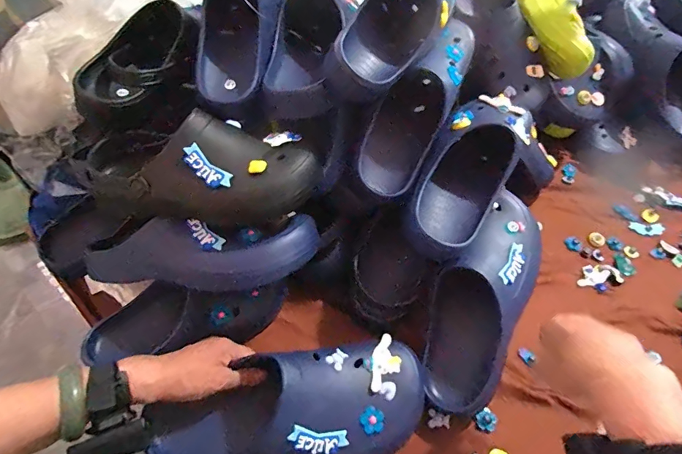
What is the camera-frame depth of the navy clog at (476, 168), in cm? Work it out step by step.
Opposite edges: (506, 104), (423, 255)
Actual size parallel to the image plane ≈ 21.7 cm
Size in pixels = √((506 − 423)² + (255 − 104)²) = 172 px
Focal length ≈ 410 px
Depth = focal length × actual size ÷ size in pixels = 410 × 21.7 ÷ 172 = 51.7 cm
